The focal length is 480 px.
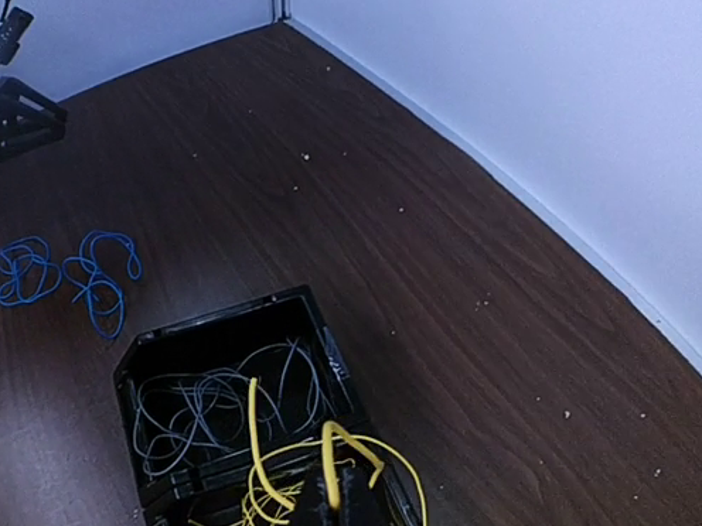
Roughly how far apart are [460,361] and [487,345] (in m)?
0.033

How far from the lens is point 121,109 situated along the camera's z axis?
2.070 ft

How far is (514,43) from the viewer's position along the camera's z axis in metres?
0.484

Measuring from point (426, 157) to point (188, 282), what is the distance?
32.5 cm

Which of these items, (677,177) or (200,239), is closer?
(677,177)

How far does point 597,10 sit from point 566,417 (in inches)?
15.20

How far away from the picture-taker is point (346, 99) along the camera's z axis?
0.657m

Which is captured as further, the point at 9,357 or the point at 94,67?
the point at 94,67

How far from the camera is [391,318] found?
1.482 feet

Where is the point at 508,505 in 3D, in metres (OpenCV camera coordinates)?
(0.131, 0.201, 0.348)

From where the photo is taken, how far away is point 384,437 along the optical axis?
15.02 inches

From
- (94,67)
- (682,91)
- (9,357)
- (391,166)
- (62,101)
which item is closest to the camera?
(682,91)

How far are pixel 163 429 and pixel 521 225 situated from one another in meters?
0.427

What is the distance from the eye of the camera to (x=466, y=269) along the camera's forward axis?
19.28 inches

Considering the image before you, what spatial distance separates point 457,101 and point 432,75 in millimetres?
54

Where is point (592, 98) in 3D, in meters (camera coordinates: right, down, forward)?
(0.254, -0.167, 0.437)

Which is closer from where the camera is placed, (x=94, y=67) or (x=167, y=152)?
(x=167, y=152)

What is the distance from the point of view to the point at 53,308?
0.429 m

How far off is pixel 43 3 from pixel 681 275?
93.8cm

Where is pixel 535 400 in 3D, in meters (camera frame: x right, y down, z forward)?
(0.169, 0.127, 0.406)

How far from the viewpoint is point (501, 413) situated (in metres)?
0.398

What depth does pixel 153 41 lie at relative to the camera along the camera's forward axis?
2.428 ft

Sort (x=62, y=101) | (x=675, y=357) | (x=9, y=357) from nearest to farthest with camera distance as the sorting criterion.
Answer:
1. (x=9, y=357)
2. (x=675, y=357)
3. (x=62, y=101)
